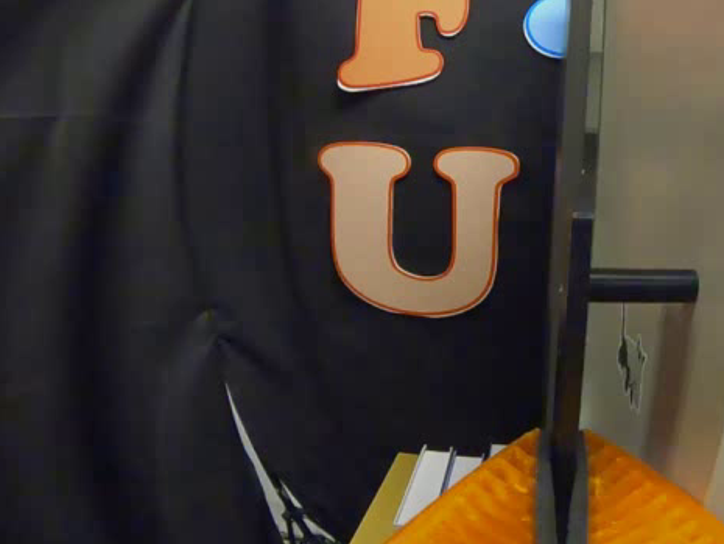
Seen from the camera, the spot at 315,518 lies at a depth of 67 cm.
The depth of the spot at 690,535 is 7 cm.
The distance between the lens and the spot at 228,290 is 56 cm.
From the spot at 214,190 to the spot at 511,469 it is 49 cm.
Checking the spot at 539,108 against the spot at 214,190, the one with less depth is the spot at 539,108.
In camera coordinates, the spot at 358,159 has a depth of 49 cm.
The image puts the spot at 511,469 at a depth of 12 cm.
